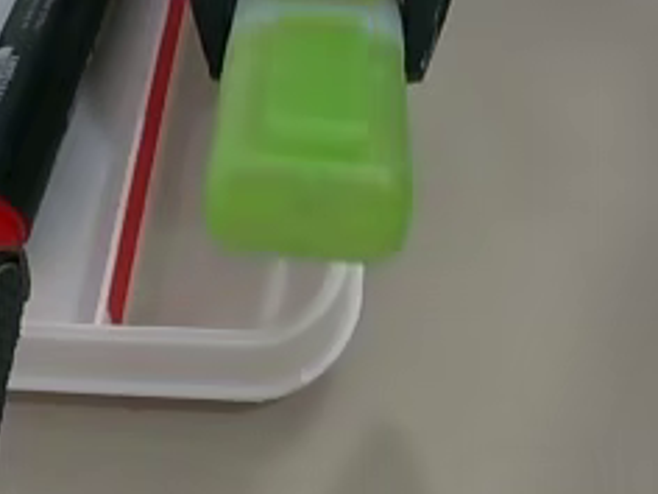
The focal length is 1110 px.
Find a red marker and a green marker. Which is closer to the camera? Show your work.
Red marker: pixel (43, 23), depth ≈ 21.1 cm
Green marker: pixel (316, 57), depth ≈ 15.4 cm
Compare the depths: 15.4 < 21.1
Closer: green marker
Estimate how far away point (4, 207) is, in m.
0.19
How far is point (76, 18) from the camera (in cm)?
21.5
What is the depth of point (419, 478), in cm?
16.9
